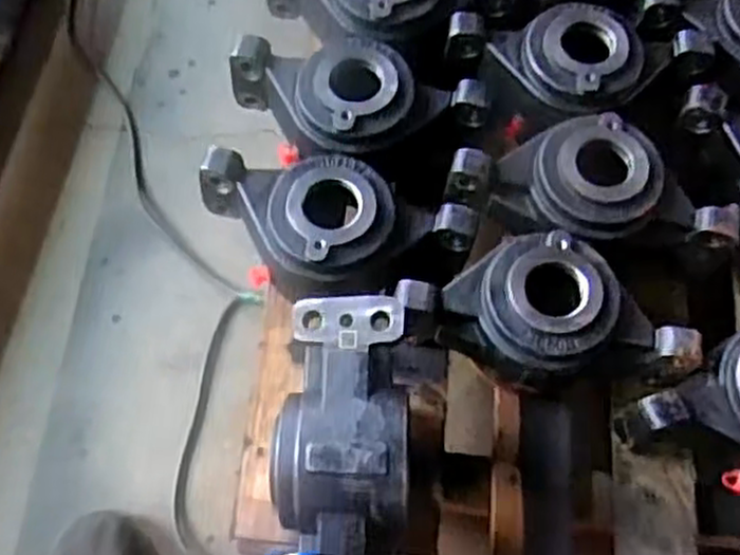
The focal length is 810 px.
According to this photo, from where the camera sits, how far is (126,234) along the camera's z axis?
0.840 meters

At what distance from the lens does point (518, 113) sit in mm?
753

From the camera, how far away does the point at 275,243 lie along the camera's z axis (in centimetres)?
64.1

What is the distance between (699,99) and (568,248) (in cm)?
19.7

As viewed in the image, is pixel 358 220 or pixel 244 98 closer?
pixel 358 220

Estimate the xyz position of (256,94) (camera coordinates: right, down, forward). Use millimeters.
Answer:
(-106, -170, 753)

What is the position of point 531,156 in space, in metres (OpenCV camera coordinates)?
(0.133, -0.100, 0.690)

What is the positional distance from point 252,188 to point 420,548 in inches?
12.57

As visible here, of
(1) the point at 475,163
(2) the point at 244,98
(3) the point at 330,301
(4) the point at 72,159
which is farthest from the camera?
(4) the point at 72,159

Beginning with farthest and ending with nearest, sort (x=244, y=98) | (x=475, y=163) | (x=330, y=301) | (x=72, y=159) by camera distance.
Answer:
(x=72, y=159) → (x=244, y=98) → (x=475, y=163) → (x=330, y=301)

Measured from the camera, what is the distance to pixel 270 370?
0.685 meters

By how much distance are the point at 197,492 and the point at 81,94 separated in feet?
1.526

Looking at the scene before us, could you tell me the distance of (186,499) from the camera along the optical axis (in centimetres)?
74.1

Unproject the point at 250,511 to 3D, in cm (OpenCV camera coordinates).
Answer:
(-9.5, 18.5, 63.8)

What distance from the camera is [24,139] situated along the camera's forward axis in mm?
877

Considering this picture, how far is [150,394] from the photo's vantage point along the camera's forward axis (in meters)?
0.781

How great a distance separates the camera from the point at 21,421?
764mm

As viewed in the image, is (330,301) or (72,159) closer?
(330,301)

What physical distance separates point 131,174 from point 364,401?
435mm

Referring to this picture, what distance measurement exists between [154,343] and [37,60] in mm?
372

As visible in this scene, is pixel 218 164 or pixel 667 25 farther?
pixel 667 25

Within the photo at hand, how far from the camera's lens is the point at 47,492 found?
0.737m

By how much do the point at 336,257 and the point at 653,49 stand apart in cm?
36.6
